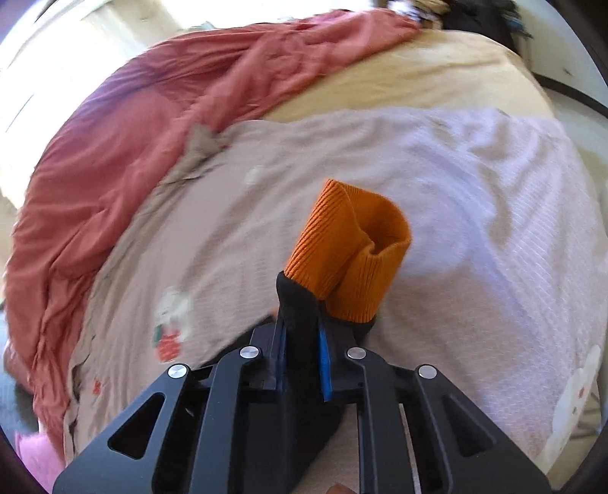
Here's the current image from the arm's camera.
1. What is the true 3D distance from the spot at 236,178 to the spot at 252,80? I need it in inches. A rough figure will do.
Around 12 in.
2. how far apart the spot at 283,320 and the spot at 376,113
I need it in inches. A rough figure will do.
Around 10 in.
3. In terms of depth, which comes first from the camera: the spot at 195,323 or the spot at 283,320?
The spot at 283,320.
